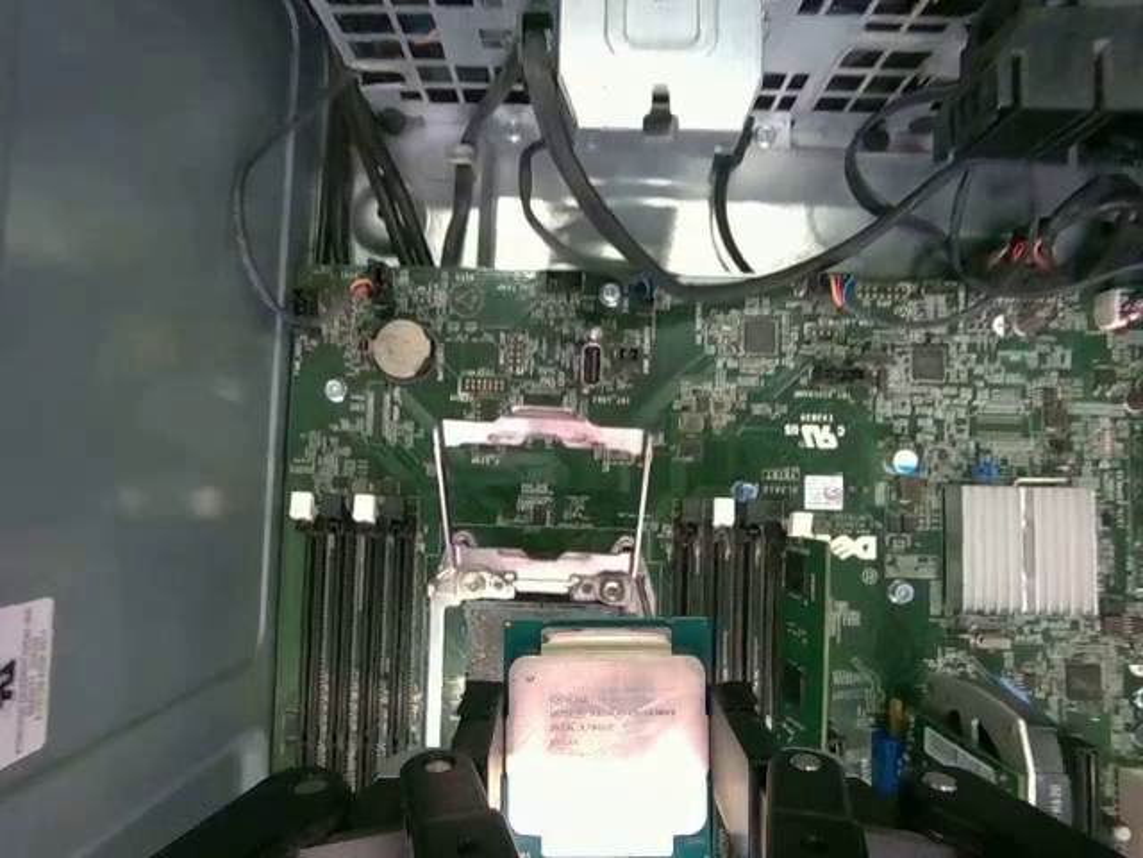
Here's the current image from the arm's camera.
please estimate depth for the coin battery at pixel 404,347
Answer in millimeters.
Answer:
about 240 millimeters
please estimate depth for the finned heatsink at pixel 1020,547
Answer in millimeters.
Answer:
about 225 millimeters
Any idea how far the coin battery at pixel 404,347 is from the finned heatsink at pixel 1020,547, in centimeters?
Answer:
about 21.1 centimeters
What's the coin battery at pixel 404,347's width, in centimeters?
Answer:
about 2.1 centimeters
